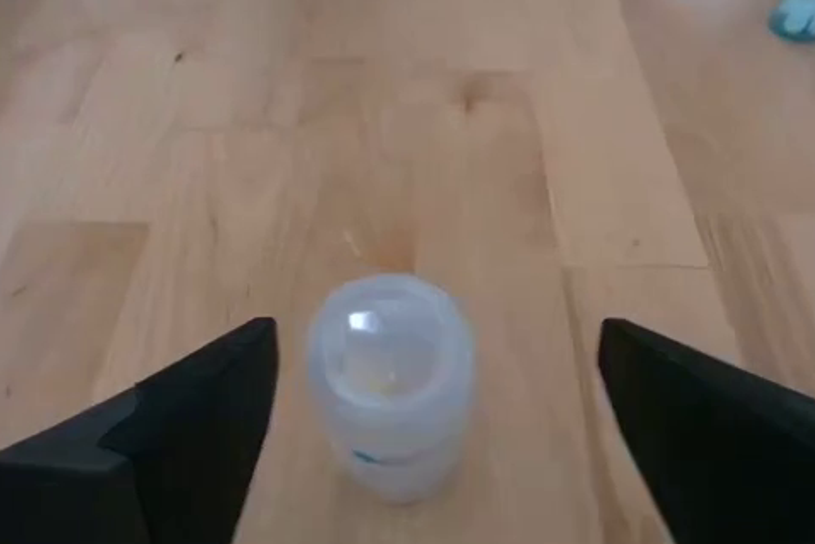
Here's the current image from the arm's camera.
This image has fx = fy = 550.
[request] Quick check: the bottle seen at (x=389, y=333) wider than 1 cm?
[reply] yep
